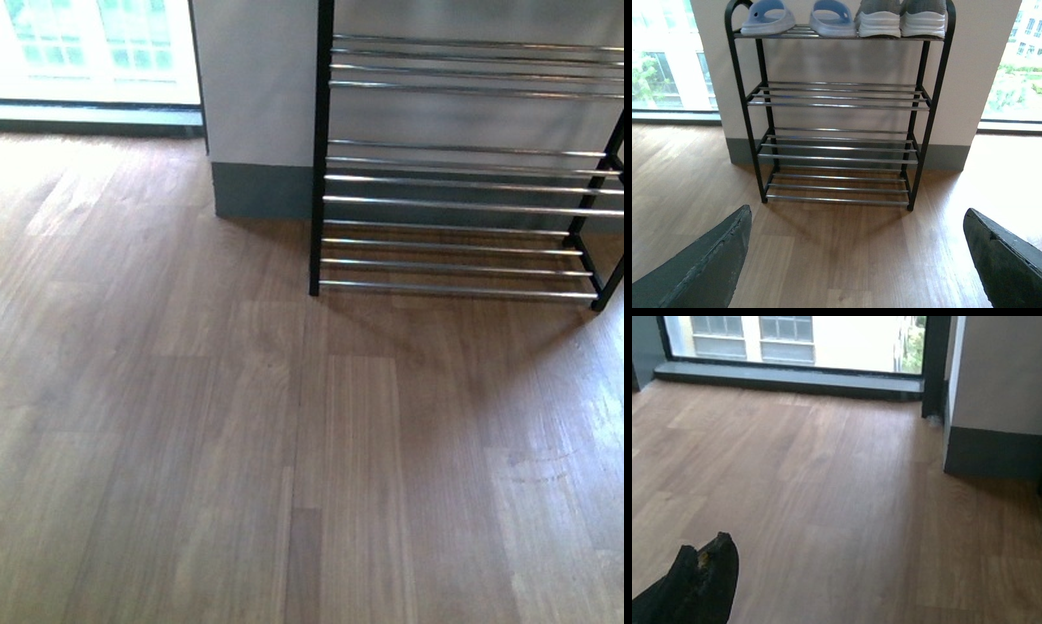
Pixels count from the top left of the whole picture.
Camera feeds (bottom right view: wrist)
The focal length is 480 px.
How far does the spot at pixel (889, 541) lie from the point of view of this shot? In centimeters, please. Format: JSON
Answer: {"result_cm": 81.0}
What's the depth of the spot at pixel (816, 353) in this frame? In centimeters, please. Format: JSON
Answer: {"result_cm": 148.1}
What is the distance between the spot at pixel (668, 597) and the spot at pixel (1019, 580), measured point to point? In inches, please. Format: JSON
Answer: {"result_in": 28.8}
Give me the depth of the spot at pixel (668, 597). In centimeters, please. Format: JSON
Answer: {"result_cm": 7.8}
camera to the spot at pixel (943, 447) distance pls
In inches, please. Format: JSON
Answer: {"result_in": 40.2}
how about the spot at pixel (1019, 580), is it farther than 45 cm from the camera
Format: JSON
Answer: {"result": true}
